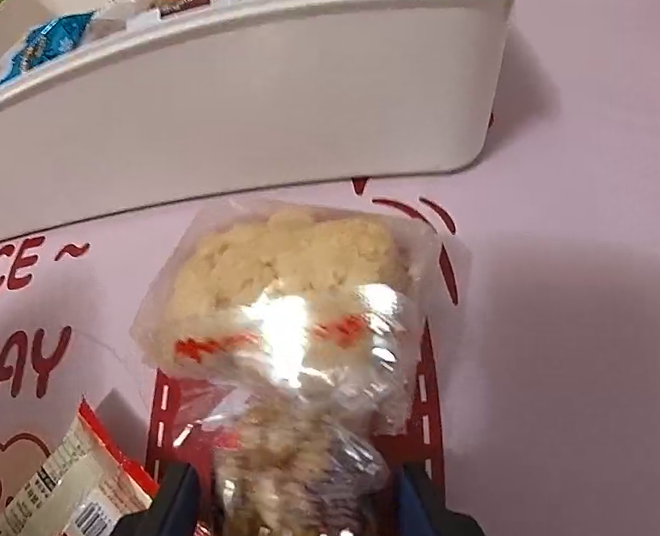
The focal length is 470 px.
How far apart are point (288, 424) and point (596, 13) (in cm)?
34.7

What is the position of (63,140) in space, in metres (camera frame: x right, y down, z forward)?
(-0.101, -0.054, 0.154)

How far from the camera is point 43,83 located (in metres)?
0.127

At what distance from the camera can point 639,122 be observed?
0.193m

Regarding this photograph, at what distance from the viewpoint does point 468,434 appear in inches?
5.00

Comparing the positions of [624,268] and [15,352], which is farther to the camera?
[15,352]

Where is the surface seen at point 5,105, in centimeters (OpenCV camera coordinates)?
(-11.4, -6.6, 13.1)

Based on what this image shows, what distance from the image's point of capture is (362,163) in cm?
17.8

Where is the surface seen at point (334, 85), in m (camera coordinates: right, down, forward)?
(0.002, -0.060, 0.142)

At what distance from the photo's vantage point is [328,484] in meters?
0.099

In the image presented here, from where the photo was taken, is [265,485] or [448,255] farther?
[448,255]

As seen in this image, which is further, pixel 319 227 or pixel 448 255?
pixel 448 255

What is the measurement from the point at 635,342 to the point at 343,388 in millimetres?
106

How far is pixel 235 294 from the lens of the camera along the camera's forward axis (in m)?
0.131

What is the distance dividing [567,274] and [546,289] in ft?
0.036

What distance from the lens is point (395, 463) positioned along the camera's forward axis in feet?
0.411

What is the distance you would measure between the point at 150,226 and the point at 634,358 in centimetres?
19.9

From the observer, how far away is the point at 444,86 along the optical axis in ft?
0.464

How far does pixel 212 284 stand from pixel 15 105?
10.2 cm

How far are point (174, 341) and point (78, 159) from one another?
3.70 inches

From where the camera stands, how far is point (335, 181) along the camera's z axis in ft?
0.621

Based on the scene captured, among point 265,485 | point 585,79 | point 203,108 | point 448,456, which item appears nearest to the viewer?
point 265,485

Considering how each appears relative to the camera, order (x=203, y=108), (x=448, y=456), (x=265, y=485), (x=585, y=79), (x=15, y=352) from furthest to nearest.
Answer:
(x=585, y=79) → (x=15, y=352) → (x=203, y=108) → (x=448, y=456) → (x=265, y=485)
